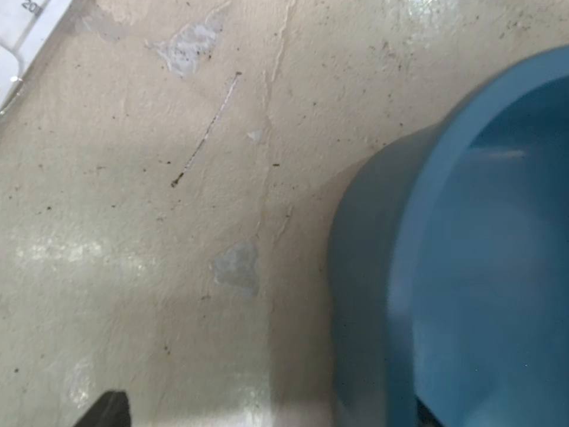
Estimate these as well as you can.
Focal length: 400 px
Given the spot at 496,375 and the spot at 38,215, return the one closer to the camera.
The spot at 38,215, I think.
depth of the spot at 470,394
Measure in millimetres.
142mm, roughly.
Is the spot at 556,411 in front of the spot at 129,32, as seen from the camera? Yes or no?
no
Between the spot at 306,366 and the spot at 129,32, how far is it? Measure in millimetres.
I get 115mm.
